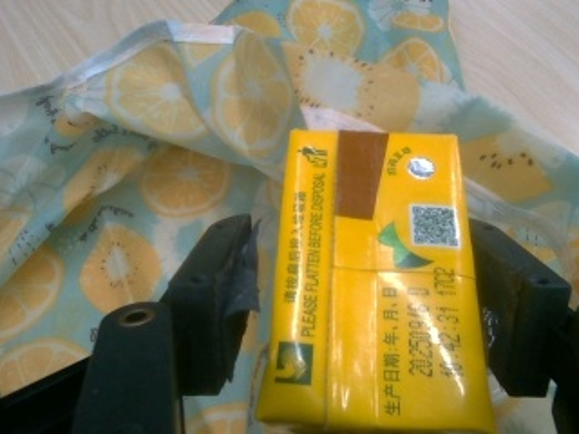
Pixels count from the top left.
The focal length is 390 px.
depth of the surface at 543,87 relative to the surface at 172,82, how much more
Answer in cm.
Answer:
7.7 centimetres
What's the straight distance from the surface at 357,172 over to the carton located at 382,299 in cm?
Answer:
2.6 centimetres
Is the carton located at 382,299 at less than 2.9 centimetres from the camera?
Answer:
nope
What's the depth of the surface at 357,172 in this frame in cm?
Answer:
7.8 centimetres
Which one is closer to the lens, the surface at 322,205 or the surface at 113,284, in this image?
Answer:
the surface at 322,205
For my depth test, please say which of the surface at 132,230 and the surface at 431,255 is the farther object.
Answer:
the surface at 132,230
